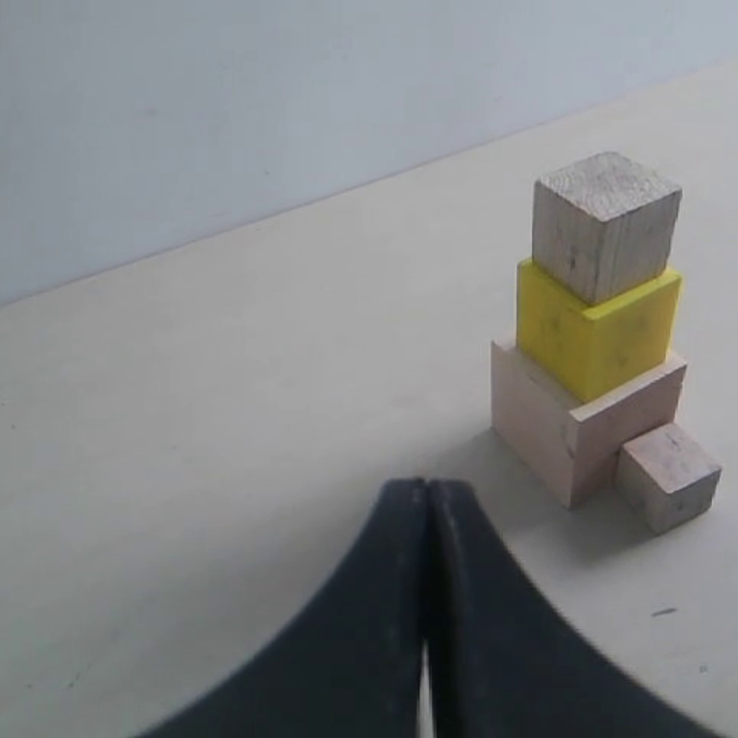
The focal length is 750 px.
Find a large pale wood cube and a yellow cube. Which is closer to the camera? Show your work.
Large pale wood cube: at (605, 216), depth ~ 33.6 cm
Yellow cube: at (598, 346), depth ~ 37.8 cm
Comparison: 33.6 < 37.8
Closer: large pale wood cube
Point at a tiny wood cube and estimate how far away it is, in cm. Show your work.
Location: (666, 475)
Edge pixels: (634, 440), (700, 513)
Size in pixels = sqrt((700 - 634)**2 + (513 - 440)**2) = 98 px
Physical size ~ 5.7 cm
Depth = focal length * physical size / size in pixels = 750 * 5.7 / 98 = 43.6 cm
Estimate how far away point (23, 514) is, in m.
0.47
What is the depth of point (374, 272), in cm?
63.3
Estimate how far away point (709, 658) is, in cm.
38.4
